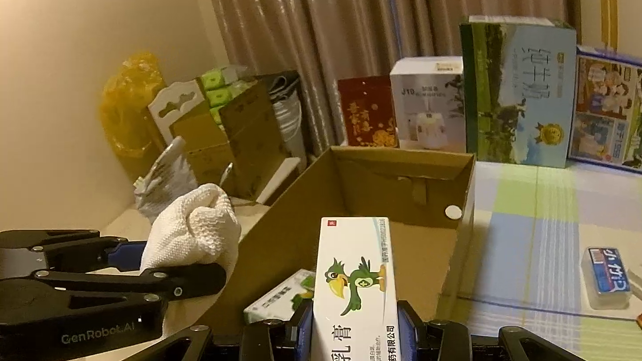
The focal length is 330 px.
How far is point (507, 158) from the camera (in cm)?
58.5
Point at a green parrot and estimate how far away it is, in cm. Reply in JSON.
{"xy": [356, 298], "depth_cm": 13.4}
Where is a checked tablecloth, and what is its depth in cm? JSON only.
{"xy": [555, 232], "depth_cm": 43.9}
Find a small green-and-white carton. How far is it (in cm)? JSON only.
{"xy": [276, 302], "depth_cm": 35.9}
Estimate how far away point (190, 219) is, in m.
0.17
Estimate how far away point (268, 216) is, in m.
0.38
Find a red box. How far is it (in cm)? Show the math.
Position in the image: (367, 112)
Opposite edges: (342, 116), (393, 110)
Apparent size = sqrt((393 - 342)**2 + (116 - 110)**2) = 51 px
Physical size ~ 10.4 cm
Depth = focal length * physical size / apparent size = 330 * 10.4 / 51 = 67.3 cm
